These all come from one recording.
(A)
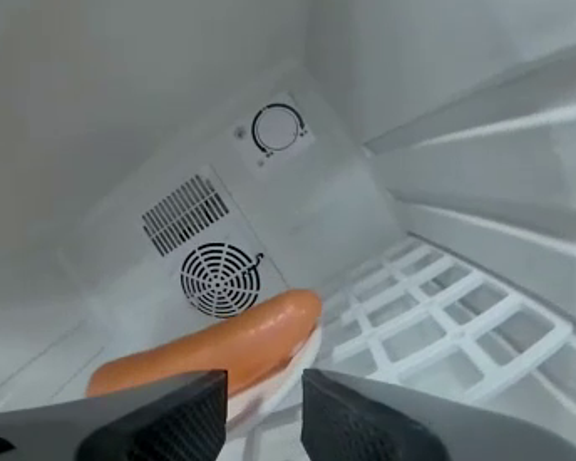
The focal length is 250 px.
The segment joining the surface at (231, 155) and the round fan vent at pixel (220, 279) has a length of 11.9 centimetres.
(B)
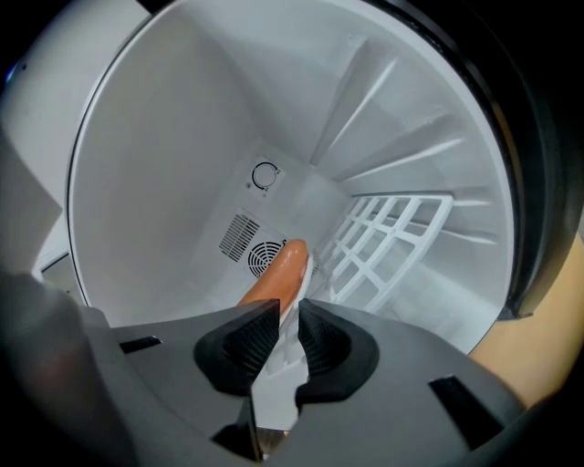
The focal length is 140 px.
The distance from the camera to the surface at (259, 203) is 23.0 centimetres.
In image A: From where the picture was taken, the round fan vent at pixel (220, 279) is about 23.8 centimetres away.
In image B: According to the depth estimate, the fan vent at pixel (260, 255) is 24.7 centimetres from the camera.
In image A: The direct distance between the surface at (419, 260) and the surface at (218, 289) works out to 18.1 centimetres.
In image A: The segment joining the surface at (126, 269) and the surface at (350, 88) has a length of 27.7 centimetres.
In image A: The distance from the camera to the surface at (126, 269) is 24.8 centimetres.
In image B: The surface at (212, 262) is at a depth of 26.0 centimetres.
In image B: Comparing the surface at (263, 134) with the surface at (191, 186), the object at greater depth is the surface at (263, 134).
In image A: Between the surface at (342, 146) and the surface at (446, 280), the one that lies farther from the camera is the surface at (342, 146).
